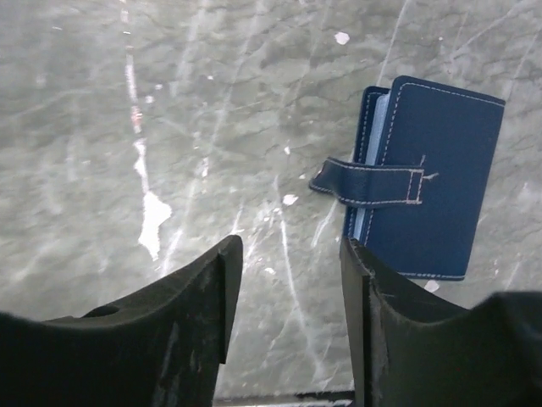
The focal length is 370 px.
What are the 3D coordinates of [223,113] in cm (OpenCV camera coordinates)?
(-2.6, -5.1, 21.1)

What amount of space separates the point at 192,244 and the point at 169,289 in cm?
13.6

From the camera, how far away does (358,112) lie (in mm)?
207

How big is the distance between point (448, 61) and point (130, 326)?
20.9 cm

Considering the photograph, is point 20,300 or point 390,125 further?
point 20,300

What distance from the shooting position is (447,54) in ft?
0.648

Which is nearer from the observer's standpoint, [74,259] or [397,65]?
[397,65]

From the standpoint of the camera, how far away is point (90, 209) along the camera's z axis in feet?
0.746

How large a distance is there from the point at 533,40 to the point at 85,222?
281 mm

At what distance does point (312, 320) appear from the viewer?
23.6 cm

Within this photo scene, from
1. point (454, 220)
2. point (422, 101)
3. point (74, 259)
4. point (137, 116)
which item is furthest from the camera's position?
point (74, 259)

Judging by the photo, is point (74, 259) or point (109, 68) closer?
point (109, 68)

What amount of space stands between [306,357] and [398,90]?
17.5cm

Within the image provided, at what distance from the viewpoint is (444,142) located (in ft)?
0.590

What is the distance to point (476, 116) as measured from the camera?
0.180 m

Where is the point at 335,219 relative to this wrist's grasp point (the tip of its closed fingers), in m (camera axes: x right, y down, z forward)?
(0.031, -0.008, 0.072)

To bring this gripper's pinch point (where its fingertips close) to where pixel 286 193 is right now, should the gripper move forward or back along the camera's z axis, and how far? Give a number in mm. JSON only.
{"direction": "forward", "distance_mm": 70}

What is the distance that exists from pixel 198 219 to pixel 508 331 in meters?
0.203

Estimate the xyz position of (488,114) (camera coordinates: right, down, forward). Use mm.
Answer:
(114, -46, 182)

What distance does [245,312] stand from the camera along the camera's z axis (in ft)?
0.777

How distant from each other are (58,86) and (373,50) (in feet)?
0.577

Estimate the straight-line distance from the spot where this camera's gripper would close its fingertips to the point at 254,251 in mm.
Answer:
81

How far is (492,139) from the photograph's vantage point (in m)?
0.186

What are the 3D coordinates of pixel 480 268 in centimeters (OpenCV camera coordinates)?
(13.4, 4.1, 22.3)

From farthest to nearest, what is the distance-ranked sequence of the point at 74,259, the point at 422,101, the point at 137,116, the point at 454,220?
1. the point at 74,259
2. the point at 137,116
3. the point at 454,220
4. the point at 422,101

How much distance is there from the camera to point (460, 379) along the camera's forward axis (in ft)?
0.144

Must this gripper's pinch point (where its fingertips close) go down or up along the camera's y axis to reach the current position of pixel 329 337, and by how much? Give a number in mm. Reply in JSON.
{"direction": "down", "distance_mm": 70}
